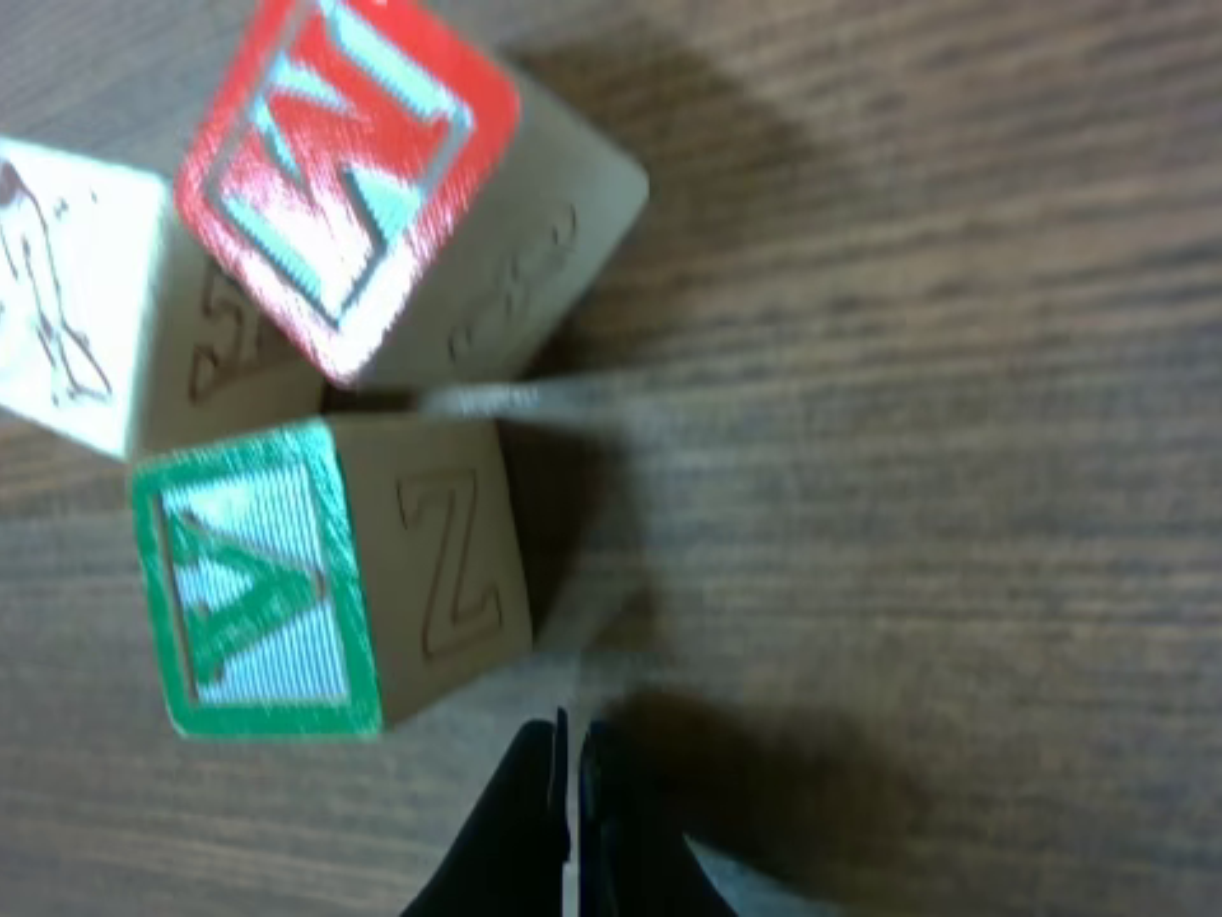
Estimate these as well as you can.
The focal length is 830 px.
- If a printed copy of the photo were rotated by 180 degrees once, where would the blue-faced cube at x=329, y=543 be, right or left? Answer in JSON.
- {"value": "right"}
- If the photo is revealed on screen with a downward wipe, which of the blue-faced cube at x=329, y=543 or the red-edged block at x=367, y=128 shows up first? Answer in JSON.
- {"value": "the red-edged block"}
